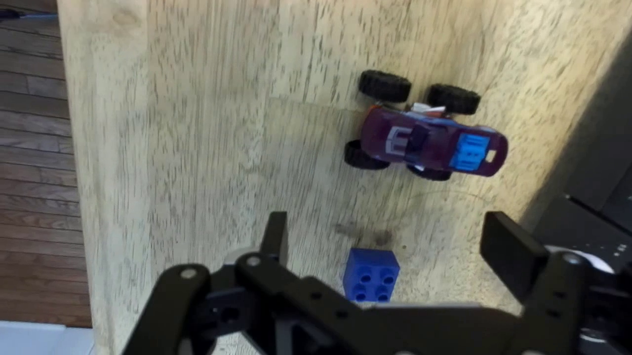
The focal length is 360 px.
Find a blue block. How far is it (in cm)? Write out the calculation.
Position in the image: (372, 271)
Edge pixels: (369, 301), (373, 249)
Span in pixels = √((373 − 369)² + (301 − 249)²) = 52 px
Physical span ≈ 3.6 cm
Depth = focal length × physical span ÷ span in pixels = 360 × 3.6 ÷ 52 = 24.9 cm
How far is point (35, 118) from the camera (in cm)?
108.6
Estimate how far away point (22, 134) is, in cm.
110.5
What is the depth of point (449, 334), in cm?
8.6
